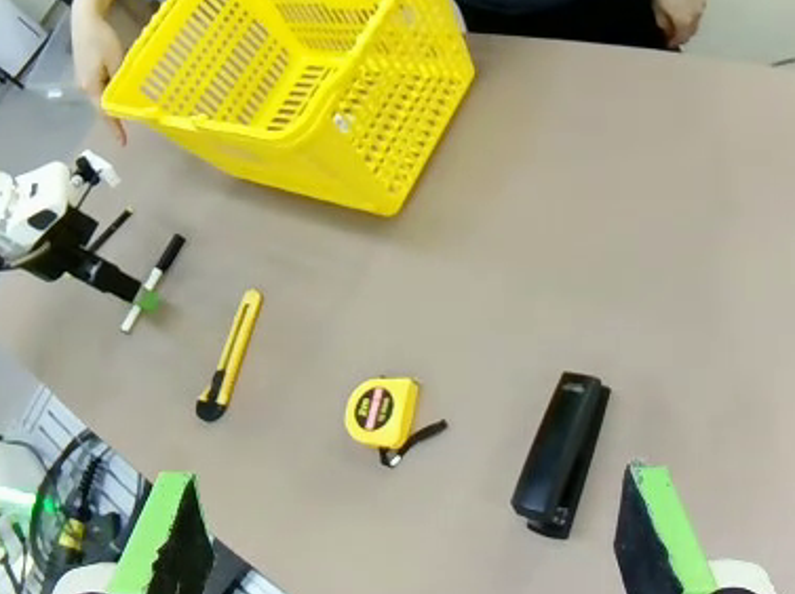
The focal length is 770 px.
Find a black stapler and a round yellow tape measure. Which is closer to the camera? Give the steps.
Black stapler: pixel (545, 498), depth ≈ 50.0 cm
Round yellow tape measure: pixel (382, 407), depth ≈ 63.7 cm
Depths: 50.0 < 63.7
Closer to the camera: black stapler
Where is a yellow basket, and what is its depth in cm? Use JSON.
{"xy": [268, 91], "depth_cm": 93.8}
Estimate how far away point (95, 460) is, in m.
1.006
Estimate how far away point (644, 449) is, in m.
0.531
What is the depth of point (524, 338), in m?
0.626
